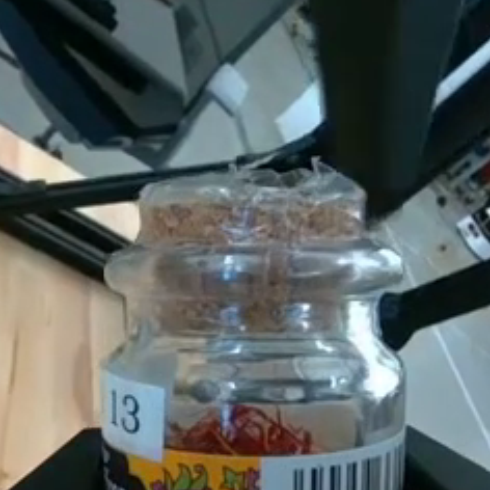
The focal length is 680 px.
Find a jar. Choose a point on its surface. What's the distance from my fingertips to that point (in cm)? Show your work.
Where the fingertips would meet: at (238, 454), depth: about 11.0 cm
Jar: at (250, 374), depth: about 7.3 cm
Forward = object depth - fingertip depth = 7.3 - 11.0 = -3.7 cm
Right of the fingertips: about -0.2 cm
Down from the fingertips: about -1.5 cm
Distance = sqrt(forward^2 + right^2 + down^2) = sqrt((-3.7)^2 + (-0.2)^2 + (-1.5)^2) = 4.0 cm
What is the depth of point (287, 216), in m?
0.08
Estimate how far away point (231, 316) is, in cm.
7.5
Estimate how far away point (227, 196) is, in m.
0.08
